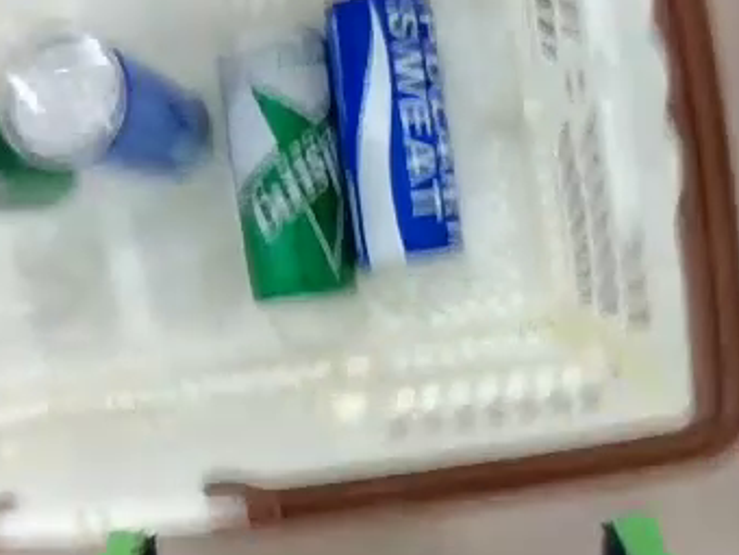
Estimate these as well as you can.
Before I go further, how long is the green can near 287,168 (cm)? -> 11.9
Which one is closer up, the green can near 287,168 or the basket near 646,223? -> basket
